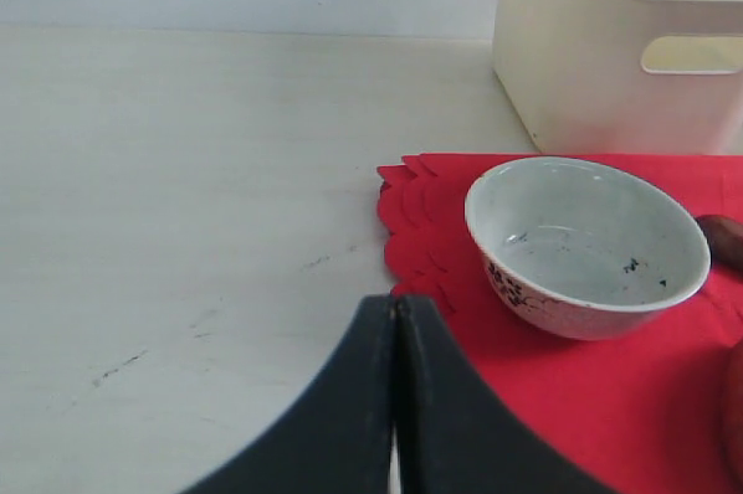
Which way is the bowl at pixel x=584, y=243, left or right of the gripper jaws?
right
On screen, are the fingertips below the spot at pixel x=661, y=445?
no
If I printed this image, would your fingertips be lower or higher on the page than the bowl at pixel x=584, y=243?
lower
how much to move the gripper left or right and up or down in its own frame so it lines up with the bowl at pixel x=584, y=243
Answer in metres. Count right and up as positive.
0.113, -0.097
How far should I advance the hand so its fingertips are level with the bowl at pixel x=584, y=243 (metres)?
0.234
